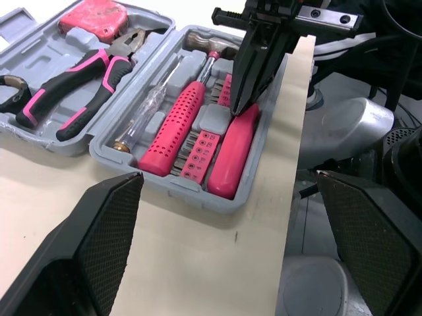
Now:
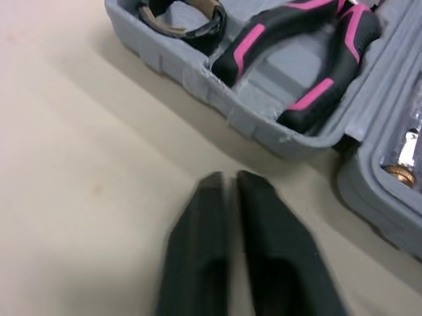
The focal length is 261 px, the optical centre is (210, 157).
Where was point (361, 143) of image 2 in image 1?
[94, 136]
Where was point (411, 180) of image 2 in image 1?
[127, 147]
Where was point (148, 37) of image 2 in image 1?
out of view
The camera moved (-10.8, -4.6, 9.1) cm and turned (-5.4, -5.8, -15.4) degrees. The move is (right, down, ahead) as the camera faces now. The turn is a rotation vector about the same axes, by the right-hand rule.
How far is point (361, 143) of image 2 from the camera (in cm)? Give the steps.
Same point in image 1: (94, 136)
Lens distortion: small
With the camera's turn undone = (94, 136) rotated by (5.4, 5.8, 15.4) degrees = (135, 86)
Parallax in x = 135 - 361 = -226 px
Pixels from centre = 135 - 210 = -75 px
Depth = (focal length * move right - pixels from centre * move ahead) / parallax = (261 * (-10.8) - (-75) * 9.1) / (-226) = (-2818.8 - (-682.5)) / (-226) = -2136.3 / (-226) = 9.5 cm
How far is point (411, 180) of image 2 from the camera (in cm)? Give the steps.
Same point in image 1: (127, 147)
Lens distortion: small
With the camera's turn undone = (127, 147) rotated by (5.4, 5.8, 15.4) degrees = (163, 105)
Parallax in x = 163 - 411 = -248 px
Pixels from centre = 163 - 210 = -47 px
Depth = (focal length * move right - pixels from centre * move ahead) / parallax = (261 * (-10.8) - (-47) * 9.1) / (-248) = (-2818.8 - (-427.7)) / (-248) = -2391.1 / (-248) = 9.6 cm
